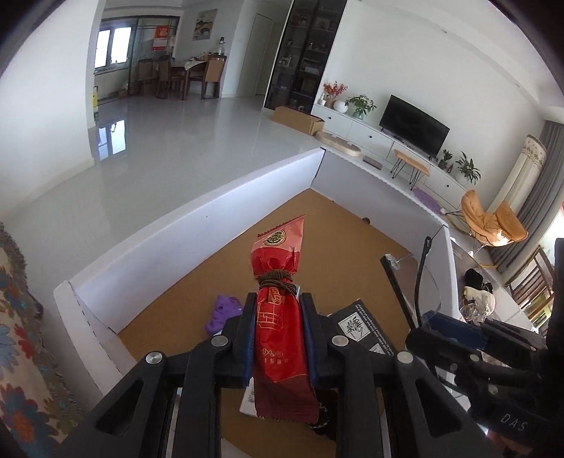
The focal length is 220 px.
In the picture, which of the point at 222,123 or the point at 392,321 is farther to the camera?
the point at 222,123

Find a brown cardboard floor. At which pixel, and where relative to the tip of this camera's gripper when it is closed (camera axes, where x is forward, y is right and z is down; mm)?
(331, 225), offset (247, 98, -70)

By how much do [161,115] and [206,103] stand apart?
936mm

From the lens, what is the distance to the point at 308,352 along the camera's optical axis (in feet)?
0.253

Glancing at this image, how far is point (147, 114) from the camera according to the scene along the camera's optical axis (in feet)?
7.471

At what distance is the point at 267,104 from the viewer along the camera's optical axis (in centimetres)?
285.7

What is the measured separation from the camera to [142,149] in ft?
5.140

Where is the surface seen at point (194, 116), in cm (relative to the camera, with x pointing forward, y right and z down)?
(238.5, -109.2, -171.7)

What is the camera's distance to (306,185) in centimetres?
42.8

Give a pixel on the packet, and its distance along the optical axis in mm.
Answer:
[278,309], 99 mm

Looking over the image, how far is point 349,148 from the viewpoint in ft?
7.503

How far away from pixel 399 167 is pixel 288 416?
2859 mm

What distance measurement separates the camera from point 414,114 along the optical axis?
1.936 metres

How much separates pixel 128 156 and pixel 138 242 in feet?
6.243

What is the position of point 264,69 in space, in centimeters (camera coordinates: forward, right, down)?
(335.1, -23.8, -355.5)

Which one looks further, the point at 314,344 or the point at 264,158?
the point at 264,158

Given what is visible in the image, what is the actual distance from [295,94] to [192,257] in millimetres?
3229

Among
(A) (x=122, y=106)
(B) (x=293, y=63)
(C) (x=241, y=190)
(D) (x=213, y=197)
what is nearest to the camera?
(D) (x=213, y=197)

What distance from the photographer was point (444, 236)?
30.8 centimetres
